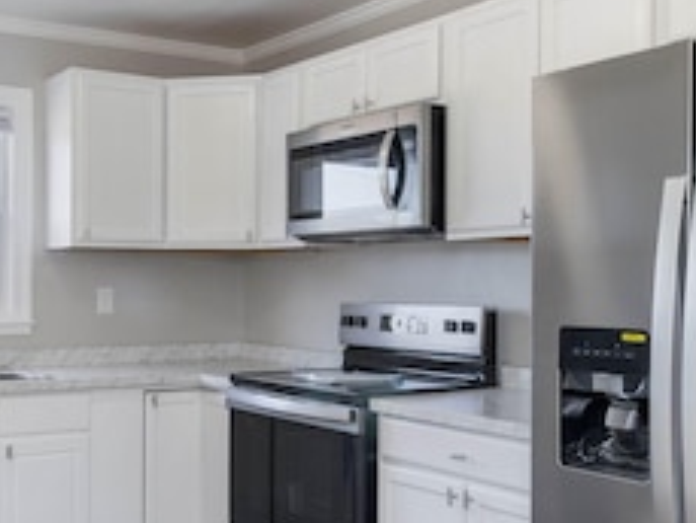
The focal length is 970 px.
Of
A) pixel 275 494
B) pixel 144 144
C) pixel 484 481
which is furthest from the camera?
pixel 144 144

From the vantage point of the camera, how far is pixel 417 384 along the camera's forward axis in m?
3.43

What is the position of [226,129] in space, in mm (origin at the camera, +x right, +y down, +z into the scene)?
(-542, -564, 4249)

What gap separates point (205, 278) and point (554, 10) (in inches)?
87.7

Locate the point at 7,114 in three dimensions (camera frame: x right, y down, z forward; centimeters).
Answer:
(-148, -64, 411)

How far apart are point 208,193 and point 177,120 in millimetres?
338

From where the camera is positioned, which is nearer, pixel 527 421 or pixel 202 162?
pixel 527 421

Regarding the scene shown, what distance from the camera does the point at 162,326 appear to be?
4567mm

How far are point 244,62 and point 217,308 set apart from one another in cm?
123

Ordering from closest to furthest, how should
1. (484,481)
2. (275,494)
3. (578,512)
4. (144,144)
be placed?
1. (578,512)
2. (484,481)
3. (275,494)
4. (144,144)

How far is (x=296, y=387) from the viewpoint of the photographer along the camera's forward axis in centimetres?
338

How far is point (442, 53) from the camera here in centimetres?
342

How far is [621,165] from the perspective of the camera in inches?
86.3

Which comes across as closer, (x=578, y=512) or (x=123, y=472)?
(x=578, y=512)

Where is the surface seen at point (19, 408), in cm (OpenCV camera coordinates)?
(-123, 55, 347)

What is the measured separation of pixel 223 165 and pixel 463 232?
1.35m

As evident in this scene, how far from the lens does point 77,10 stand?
410cm

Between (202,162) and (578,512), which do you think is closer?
(578,512)

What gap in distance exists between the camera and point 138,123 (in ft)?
13.6

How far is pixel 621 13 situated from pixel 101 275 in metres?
2.46

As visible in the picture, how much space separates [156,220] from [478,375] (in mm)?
1544

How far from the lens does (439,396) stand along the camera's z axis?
3.20 meters

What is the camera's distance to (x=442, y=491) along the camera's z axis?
9.50ft
